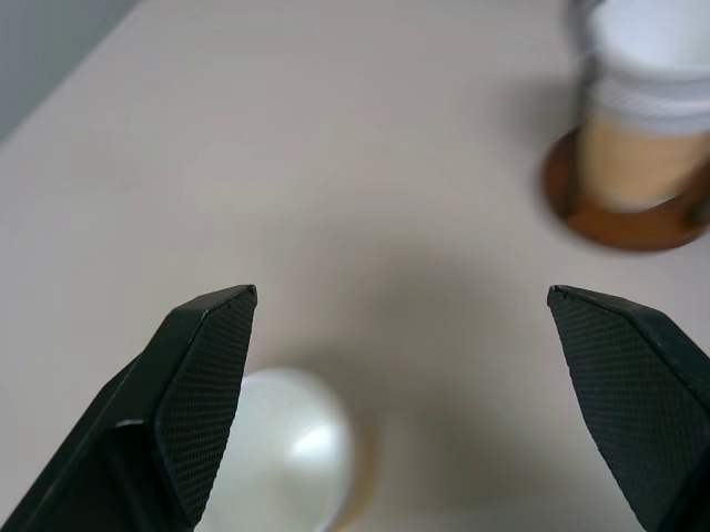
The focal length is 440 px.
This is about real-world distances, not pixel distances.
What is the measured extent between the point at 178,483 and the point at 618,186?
0.271 m

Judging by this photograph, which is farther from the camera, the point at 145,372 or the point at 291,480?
the point at 291,480

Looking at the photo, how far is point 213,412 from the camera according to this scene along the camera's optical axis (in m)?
0.075

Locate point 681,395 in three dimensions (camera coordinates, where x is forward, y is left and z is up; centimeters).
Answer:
(6.2, -4.7, -1.8)

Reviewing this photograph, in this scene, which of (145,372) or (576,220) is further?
(576,220)

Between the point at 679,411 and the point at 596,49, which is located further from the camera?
the point at 596,49

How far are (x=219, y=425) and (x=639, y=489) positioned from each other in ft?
0.239

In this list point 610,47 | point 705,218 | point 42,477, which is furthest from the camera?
point 705,218

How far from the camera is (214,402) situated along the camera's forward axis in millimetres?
76

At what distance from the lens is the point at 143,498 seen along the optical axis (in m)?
0.060

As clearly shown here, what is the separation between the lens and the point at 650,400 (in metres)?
0.069

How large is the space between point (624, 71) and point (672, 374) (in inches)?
7.24

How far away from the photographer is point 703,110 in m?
0.192

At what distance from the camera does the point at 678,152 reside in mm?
219

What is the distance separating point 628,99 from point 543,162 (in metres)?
0.102

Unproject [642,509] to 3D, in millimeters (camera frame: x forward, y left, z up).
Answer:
(71, -47, -40)

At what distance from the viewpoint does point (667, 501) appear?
65 millimetres

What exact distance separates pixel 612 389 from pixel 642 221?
22.4 centimetres

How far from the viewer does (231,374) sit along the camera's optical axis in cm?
8.6

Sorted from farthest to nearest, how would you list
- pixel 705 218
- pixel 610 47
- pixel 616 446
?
1. pixel 705 218
2. pixel 610 47
3. pixel 616 446

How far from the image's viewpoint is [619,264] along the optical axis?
0.255 m

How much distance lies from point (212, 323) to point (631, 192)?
0.852 ft

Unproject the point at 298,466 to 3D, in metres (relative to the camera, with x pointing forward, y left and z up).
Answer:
(0.237, 0.031, -0.108)
